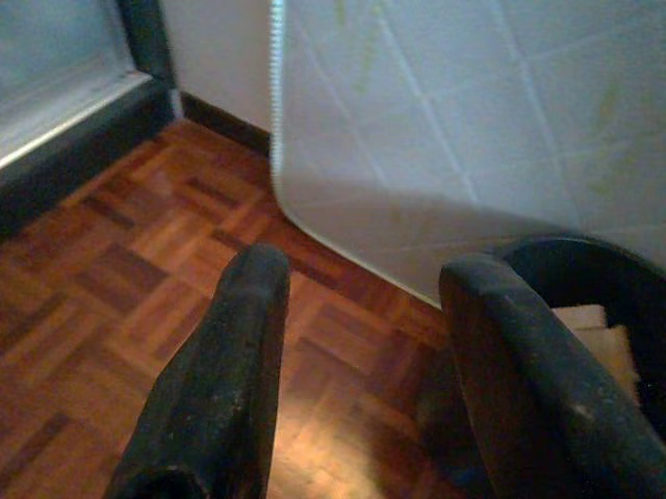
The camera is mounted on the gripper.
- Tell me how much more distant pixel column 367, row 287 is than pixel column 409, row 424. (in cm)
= 11.9
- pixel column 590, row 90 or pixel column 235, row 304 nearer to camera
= pixel column 235, row 304
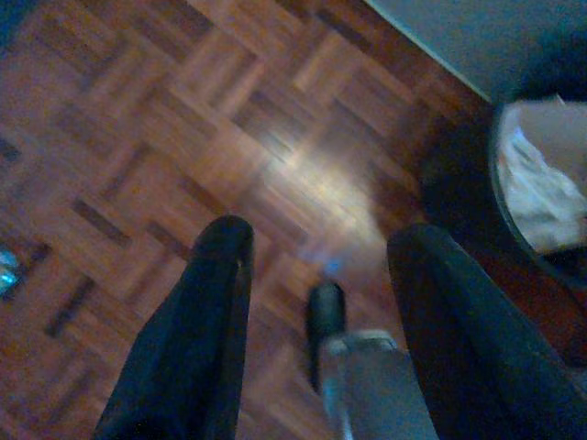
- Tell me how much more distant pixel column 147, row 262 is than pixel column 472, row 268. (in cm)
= 57.2
